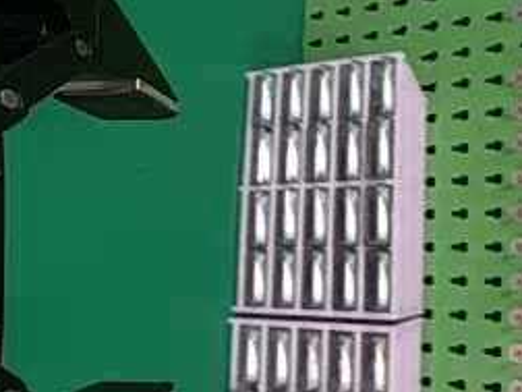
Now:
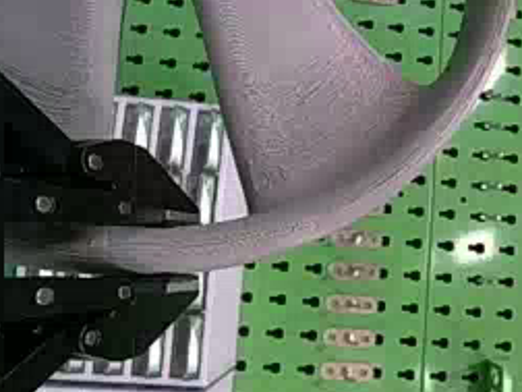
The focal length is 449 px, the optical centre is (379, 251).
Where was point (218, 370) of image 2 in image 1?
[407, 307]
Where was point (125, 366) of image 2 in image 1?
[326, 301]
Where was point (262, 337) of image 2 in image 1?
[446, 284]
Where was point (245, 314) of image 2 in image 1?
[429, 263]
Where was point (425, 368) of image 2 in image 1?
out of view
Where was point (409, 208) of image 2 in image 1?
out of view
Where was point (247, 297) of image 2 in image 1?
[429, 247]
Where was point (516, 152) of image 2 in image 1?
out of view
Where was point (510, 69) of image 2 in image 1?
out of view
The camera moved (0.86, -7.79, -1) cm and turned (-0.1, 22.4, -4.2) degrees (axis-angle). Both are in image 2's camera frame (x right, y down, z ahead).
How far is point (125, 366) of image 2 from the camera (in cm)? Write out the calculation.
In image 1: (326, 301)
Lens distortion: small
With the camera's turn undone = (326, 301) rotated by (0.1, -22.4, 4.2) degrees = (125, 295)
Shift in y = 295 − 366 = -71 px
Pixels from centre = 295 − 251 = 44 px
Depth = (focal length × move down − pixels from centre × move ahead) / shift = (449 × (-7.79) − 44 × (-1)) / (-71) = (-3497.71 − (-44)) / (-71) = -3453.71 / (-71) = 48.6 cm
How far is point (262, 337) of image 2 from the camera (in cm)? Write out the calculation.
In image 1: (446, 284)
Lens distortion: small
With the camera's turn undone = (446, 284) rotated by (0.1, -22.4, 4.2) degrees = (265, 282)
Shift in y = 282 − 337 = -55 px
Pixels from centre = 282 − 251 = 31 px
Depth = (focal length × move down − pixels from centre × move ahead) / shift = (449 × (-7.79) − 31 × (-1)) / (-55) = (-3497.71 − (-31)) / (-55) = -3466.71 / (-55) = 63.0 cm
